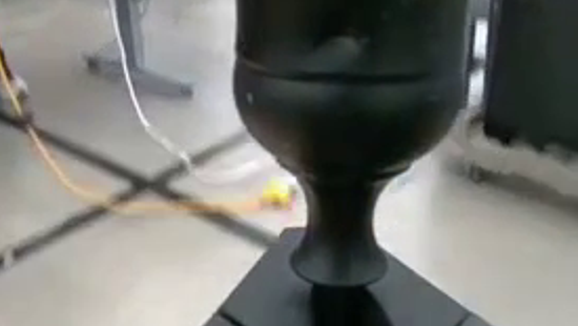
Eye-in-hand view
| extra depth of the spot at column 232, row 125 over the spot at column 364, row 249 | 9 feet |
| the spot at column 232, row 125–the spot at column 417, row 110 distance | 9 feet |
| the spot at column 507, row 169 camera depth | 8 feet |
| the spot at column 507, row 13 camera distance | 7 feet |
| the spot at column 377, row 108 ↔ the spot at column 49, row 238 distance | 7 feet |
